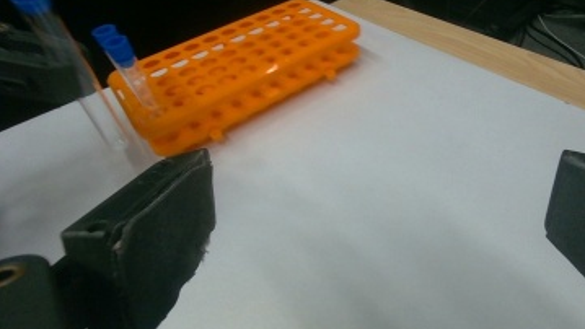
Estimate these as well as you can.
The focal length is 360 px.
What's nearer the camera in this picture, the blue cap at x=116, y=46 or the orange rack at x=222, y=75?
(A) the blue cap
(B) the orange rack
(A) the blue cap
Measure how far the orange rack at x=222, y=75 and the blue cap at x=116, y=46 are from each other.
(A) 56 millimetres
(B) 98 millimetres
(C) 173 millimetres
(B) 98 millimetres
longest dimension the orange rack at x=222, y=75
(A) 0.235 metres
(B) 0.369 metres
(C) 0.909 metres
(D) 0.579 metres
(A) 0.235 metres
